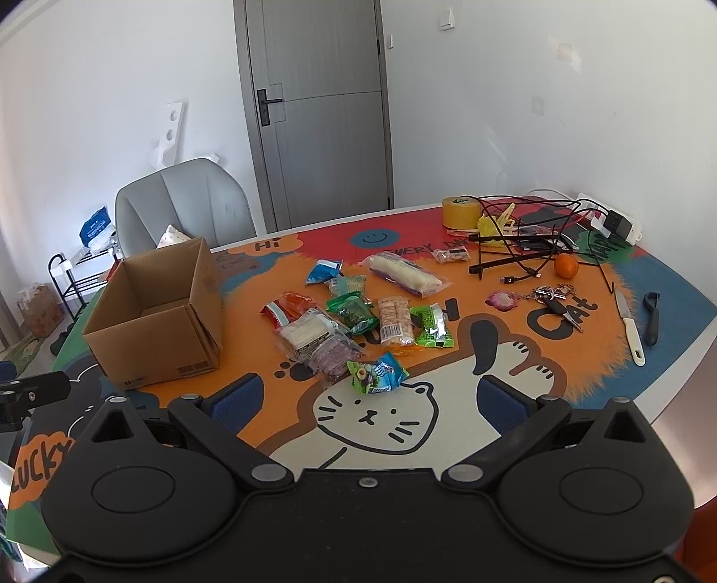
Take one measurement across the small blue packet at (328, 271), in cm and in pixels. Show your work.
Physical size ≈ 4.5 cm
Edges: (310, 271), (339, 271)
Size in pixels = 339 − 310 = 29 px
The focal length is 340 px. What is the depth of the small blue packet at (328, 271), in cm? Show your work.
Depth = focal length × physical size / size in pixels = 340 × 4.5 / 29 = 52.8 cm
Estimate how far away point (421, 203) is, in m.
1.789
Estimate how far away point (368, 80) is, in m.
1.762
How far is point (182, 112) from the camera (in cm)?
151.6
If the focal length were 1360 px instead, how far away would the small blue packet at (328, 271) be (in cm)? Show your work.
Depth = focal length × physical size / size in pixels = 1360 × 4.5 / 29 = 211.0 cm
